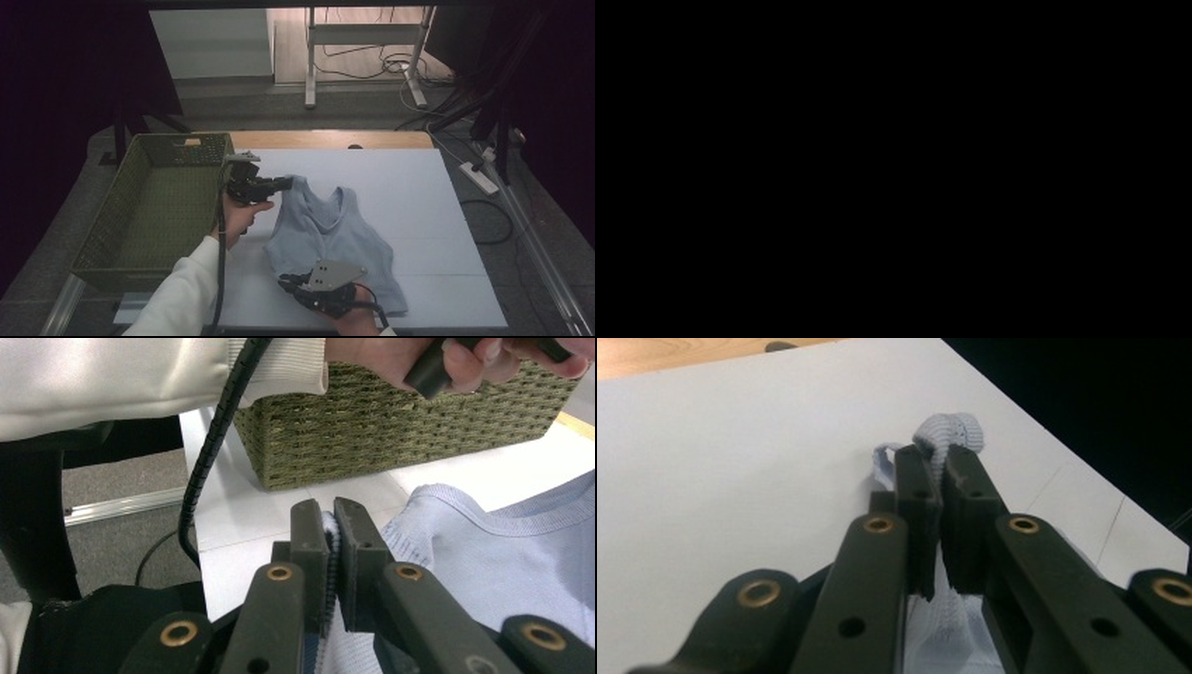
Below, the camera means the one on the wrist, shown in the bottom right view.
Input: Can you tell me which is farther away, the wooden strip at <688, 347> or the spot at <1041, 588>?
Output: The wooden strip at <688, 347>
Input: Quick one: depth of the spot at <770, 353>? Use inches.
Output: Approx. 14.2 inches
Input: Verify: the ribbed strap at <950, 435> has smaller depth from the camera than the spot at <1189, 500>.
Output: Yes
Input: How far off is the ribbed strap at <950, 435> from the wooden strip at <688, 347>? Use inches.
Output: Approx. 13.7 inches
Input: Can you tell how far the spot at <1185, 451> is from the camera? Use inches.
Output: Approx. 33.0 inches
